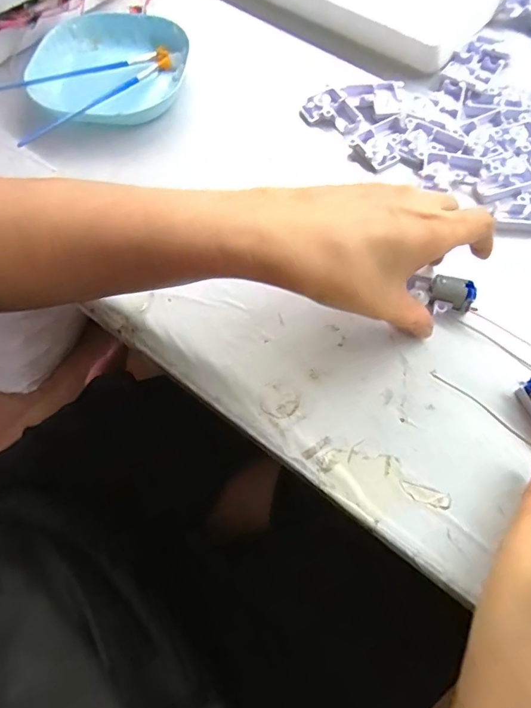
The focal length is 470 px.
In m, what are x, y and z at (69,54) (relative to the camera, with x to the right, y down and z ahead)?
(-0.184, -0.285, 0.422)

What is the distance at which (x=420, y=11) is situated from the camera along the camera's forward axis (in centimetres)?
42.6

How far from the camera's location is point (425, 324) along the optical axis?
278mm

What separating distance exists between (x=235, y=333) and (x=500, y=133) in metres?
0.267

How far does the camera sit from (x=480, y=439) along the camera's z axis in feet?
0.903

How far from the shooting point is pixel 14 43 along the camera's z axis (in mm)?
417

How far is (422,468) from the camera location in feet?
0.898

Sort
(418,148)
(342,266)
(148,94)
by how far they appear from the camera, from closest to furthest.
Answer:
1. (342,266)
2. (418,148)
3. (148,94)

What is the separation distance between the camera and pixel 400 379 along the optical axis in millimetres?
292

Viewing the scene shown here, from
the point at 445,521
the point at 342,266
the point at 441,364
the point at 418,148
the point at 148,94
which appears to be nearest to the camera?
the point at 342,266

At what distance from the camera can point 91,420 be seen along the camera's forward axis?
0.492 meters

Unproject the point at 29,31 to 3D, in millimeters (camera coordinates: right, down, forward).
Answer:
(-217, -299, 411)

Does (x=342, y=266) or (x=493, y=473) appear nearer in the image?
(x=342, y=266)

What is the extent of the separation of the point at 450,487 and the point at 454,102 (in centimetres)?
30.6

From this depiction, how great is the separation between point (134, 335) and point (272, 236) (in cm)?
14.5

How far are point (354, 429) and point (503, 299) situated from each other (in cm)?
13.5

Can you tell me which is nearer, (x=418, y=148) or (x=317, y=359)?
(x=317, y=359)

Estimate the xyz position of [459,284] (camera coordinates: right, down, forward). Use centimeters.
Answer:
(12.7, -4.6, 29.1)

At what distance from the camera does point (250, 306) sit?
31.9cm

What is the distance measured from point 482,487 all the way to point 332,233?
0.168 metres

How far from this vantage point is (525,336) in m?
0.291

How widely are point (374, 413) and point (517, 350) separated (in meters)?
0.102

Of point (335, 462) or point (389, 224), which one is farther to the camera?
point (335, 462)
